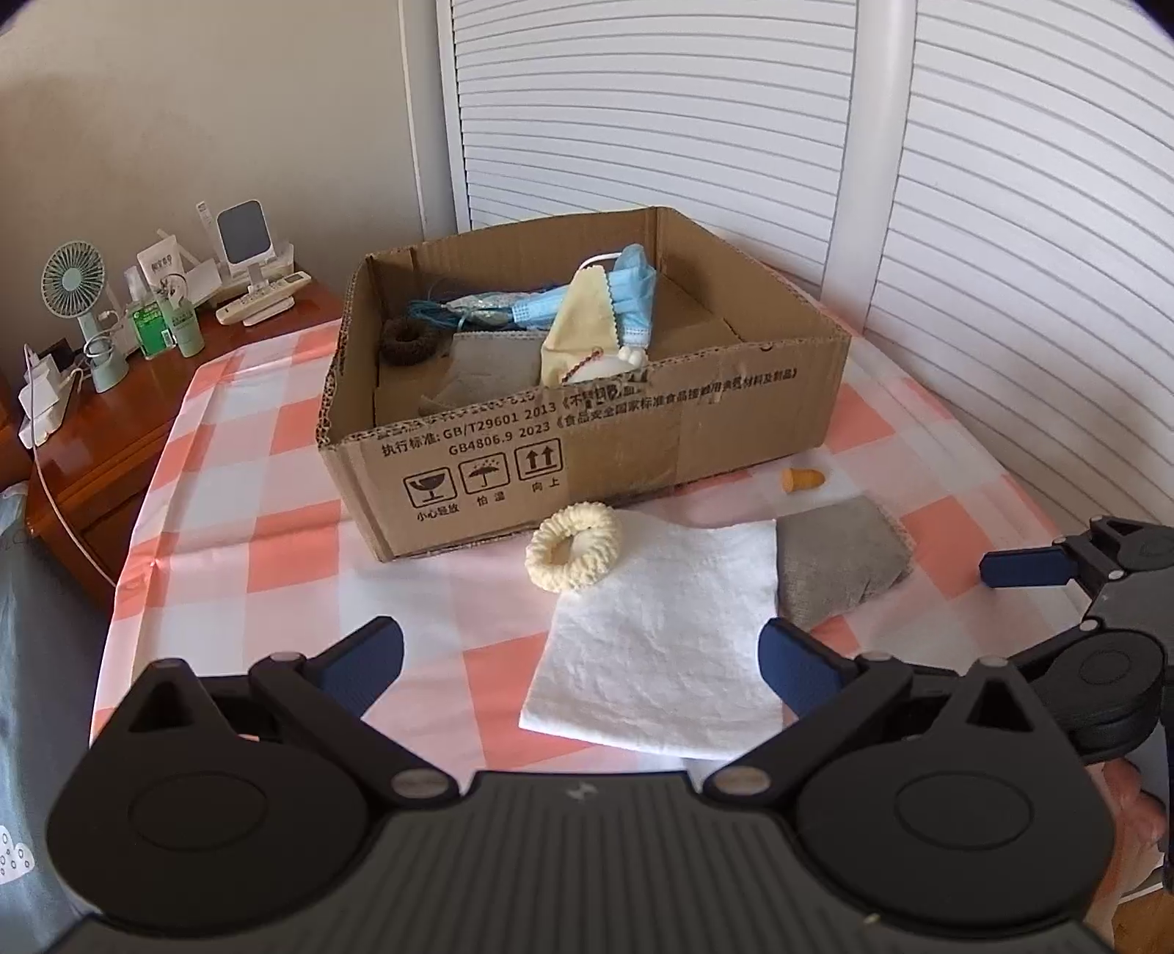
**In the robot's view, is the cream scrunchie at (585, 568) wider than 27 mm? Format: JSON**
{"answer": true}

**To end up at the yellow cloth at (585, 323), should the wooden nightstand at (119, 432) be nudged left or right? Format: JSON**
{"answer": "right"}

**Going by the photo, to move the cardboard box at (739, 385) to where the wooden nightstand at (119, 432) is, would you go right or left? Format: JSON**
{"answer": "left"}

**With the camera as the reference point, is the cream scrunchie at (585, 568) closer or farther than the wooden nightstand at (119, 432)? Format: JSON**
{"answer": "closer"}

**Pretend the robot grabs the cream scrunchie at (585, 568) and brings it to the wooden nightstand at (119, 432). Does the gripper carry it left or right in the frame? Format: JSON**
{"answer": "left"}

**When the wooden nightstand at (119, 432) is the comparison point, does the cardboard box at (739, 385) sit closer to the camera or farther from it? Format: JSON**
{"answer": "closer"}

**Picture-wise, is the cardboard box at (739, 385) up or down from the cream scrunchie at (585, 568)? Format: JSON**
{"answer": "up"}

